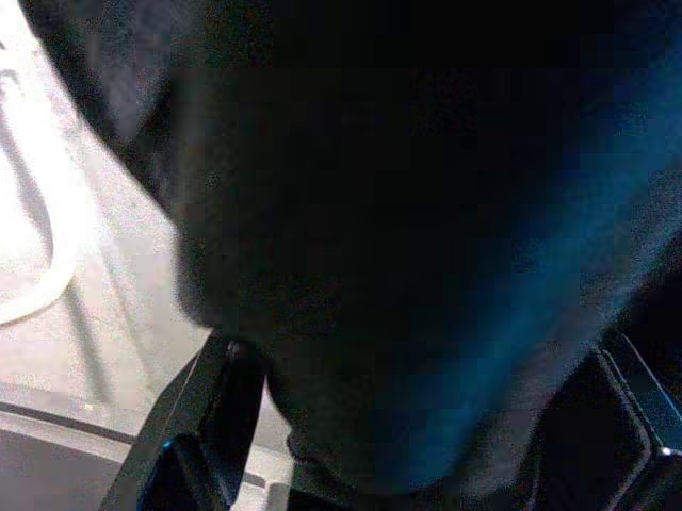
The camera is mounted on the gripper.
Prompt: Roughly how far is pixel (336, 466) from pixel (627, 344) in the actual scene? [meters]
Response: About 0.055 meters apart.

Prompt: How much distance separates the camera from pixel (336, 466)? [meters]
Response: About 0.074 meters.

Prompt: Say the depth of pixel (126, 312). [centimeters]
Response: Depth: 69.5 centimeters.

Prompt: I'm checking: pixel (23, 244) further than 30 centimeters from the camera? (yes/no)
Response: Yes.

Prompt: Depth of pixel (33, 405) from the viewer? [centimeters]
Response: Close to 30.3 centimeters.

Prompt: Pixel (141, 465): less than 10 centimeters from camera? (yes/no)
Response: Yes.

